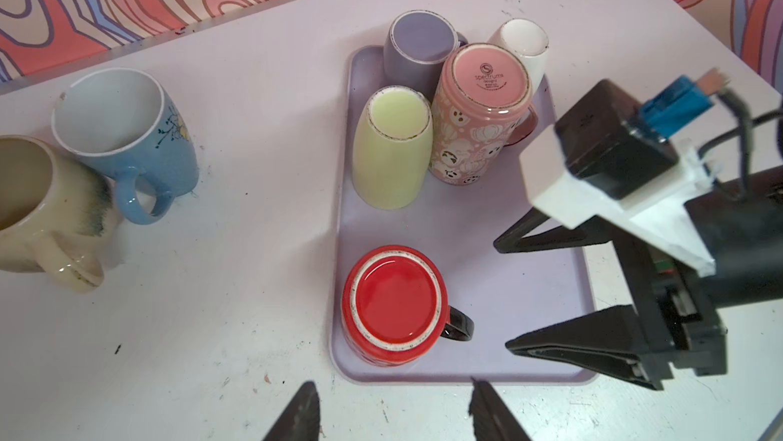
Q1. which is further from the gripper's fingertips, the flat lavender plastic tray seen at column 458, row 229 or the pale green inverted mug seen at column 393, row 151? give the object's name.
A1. the flat lavender plastic tray

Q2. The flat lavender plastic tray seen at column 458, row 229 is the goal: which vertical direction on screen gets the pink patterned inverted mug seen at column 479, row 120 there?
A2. down

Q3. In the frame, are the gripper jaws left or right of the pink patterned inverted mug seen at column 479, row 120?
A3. left

